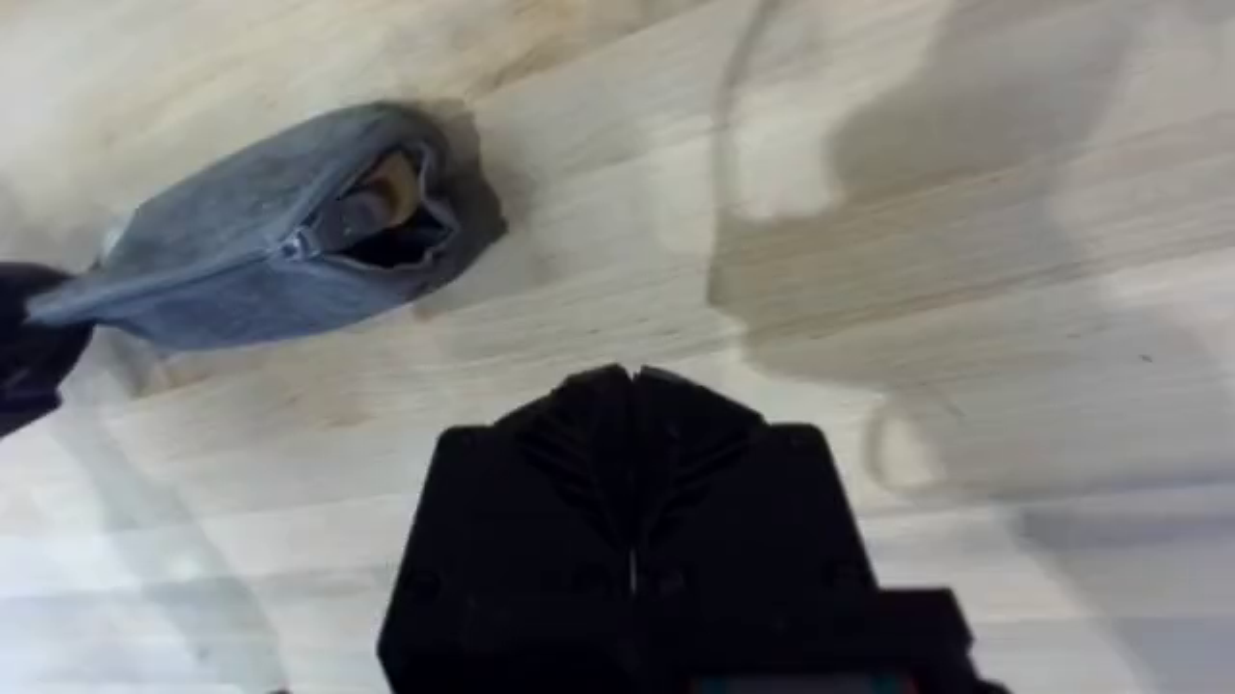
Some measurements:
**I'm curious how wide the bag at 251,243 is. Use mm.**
Around 85 mm across.

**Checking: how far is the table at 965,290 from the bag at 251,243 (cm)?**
About 27.6 cm apart.

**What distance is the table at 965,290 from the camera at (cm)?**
Close to 27.1 cm.

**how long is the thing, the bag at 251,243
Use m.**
Roughly 0.181 m at its longest.

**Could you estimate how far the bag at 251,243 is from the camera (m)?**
Approximately 0.273 m.

